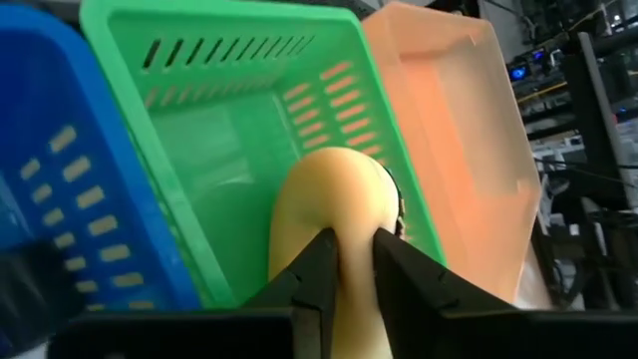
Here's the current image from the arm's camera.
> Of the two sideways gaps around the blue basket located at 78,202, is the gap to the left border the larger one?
no
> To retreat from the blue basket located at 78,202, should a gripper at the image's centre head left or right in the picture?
right
